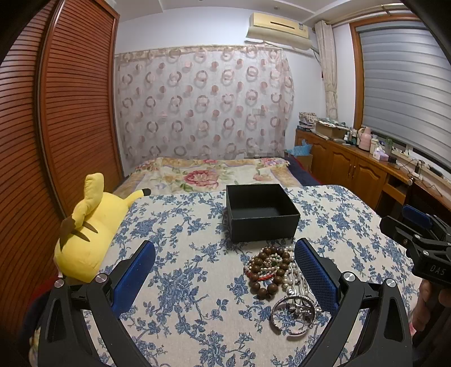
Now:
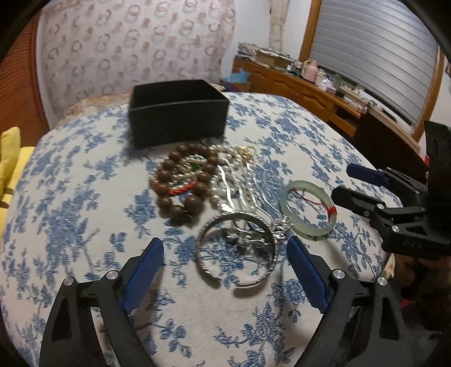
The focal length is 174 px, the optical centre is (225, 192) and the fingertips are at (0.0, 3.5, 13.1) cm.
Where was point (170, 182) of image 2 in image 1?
[258, 272]
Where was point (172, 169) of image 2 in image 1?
[260, 264]
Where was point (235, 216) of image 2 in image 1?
[295, 297]
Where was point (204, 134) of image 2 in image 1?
[281, 236]
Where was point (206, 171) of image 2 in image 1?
[282, 268]
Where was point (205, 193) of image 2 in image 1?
[280, 282]
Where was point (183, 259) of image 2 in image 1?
[262, 318]
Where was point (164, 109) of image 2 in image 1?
[255, 220]
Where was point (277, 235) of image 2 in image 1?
[317, 308]
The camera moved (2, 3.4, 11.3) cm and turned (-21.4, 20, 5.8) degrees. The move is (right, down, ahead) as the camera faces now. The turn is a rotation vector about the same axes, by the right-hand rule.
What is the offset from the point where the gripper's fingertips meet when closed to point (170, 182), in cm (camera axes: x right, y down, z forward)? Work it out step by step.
Same point in image 1: (258, 272)
Lens distortion: too large to triangulate
Estimated depth ≈ 16.3 cm
Right of the camera ≈ -5.3 cm
Down from the camera ≈ -1.0 cm
From the fingertips = (right, down, depth) - fingertips = (-5.3, -1.0, 16.3) - (0.0, 3.5, 13.1) = (-5.3, -4.5, 3.2) cm
If I closed now, would that point be between the fingertips? no
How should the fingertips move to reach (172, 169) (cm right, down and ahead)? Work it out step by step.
Same point in image 1: (260, 264)
Lens distortion: too large to triangulate
Estimated depth ≈ 16.5 cm
Right of the camera ≈ -5.3 cm
Down from the camera ≈ -2.3 cm
From the fingertips = (right, down, depth) - fingertips = (-5.3, -2.3, 16.5) - (0.0, 3.5, 13.1) = (-5.3, -5.8, 3.4) cm
If I closed now, would that point be between the fingertips? no
